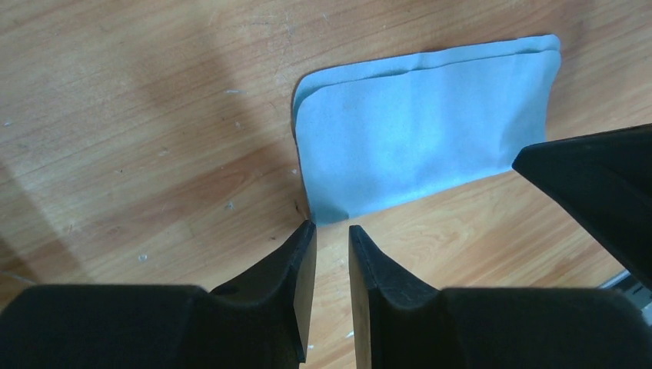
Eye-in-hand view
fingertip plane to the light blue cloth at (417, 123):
39 millimetres
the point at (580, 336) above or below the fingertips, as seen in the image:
Below
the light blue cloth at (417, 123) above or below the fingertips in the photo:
Above
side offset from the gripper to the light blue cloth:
Right: 39 millimetres
